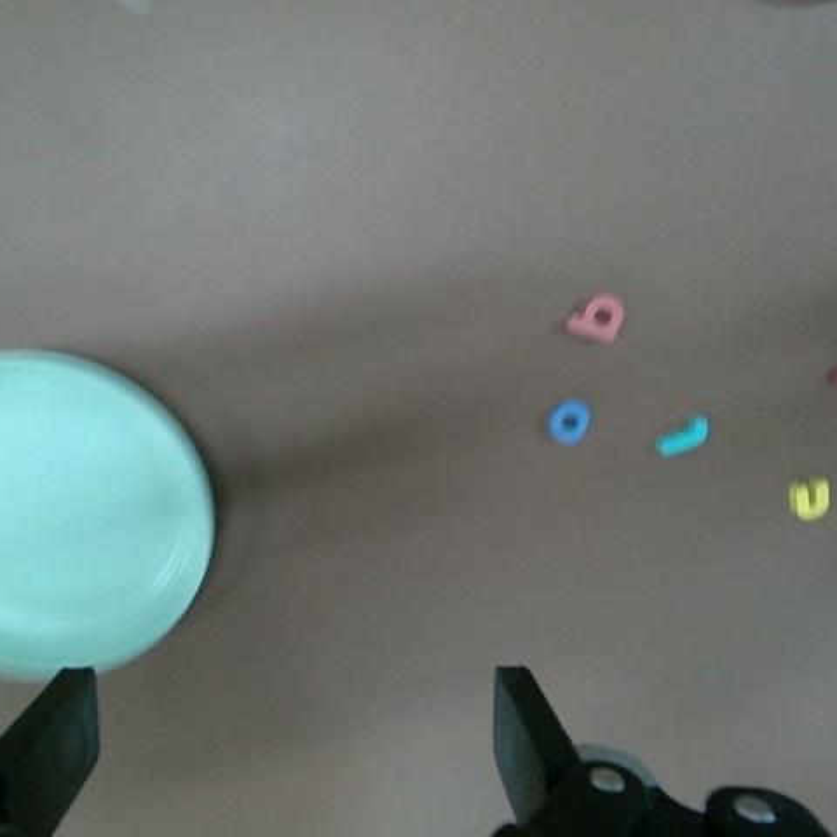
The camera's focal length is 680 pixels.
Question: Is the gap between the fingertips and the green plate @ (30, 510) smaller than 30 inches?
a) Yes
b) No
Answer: a

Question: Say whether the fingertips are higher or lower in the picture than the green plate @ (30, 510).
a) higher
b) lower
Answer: b

